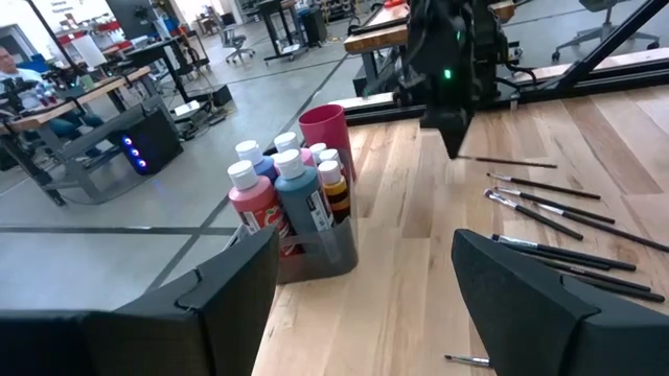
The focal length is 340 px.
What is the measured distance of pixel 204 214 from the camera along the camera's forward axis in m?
2.40

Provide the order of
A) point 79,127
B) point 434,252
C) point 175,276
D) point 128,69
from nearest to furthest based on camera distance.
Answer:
1. point 434,252
2. point 175,276
3. point 79,127
4. point 128,69

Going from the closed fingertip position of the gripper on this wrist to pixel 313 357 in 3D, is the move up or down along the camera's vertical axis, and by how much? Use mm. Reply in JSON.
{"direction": "down", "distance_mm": 152}

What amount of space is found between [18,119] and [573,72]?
3.60 meters

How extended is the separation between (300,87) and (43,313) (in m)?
4.62

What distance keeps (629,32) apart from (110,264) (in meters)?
2.65

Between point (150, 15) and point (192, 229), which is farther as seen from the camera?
point (150, 15)

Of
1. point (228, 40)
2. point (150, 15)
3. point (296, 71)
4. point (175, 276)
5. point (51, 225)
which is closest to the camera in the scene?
point (175, 276)

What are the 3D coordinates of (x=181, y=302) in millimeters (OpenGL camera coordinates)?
(-28, -20, -61)

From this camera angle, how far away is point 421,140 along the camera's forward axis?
65.5 centimetres

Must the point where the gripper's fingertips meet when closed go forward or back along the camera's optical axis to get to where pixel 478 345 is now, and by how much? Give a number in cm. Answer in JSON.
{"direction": "forward", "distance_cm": 20.2}

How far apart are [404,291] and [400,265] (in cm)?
3.9

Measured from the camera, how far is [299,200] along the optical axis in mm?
368

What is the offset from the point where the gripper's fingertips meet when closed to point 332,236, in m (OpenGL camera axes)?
(-0.014, -0.033, -0.277)

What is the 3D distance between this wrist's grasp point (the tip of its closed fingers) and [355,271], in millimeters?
329

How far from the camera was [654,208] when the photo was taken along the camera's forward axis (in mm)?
382

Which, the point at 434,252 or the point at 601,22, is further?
the point at 601,22

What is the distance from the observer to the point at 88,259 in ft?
7.59

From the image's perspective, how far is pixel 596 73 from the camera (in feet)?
2.13

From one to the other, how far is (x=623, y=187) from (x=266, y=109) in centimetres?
396.0

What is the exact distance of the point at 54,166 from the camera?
123.62 inches

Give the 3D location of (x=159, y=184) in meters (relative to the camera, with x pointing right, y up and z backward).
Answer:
(-1.612, 0.063, -3.065)

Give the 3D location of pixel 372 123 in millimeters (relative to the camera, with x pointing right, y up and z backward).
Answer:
(83, 156, -784)

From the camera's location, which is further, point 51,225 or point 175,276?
point 51,225

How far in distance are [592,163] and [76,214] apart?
3672mm

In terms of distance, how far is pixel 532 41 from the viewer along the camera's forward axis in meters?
3.39

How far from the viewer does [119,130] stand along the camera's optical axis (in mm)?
3080
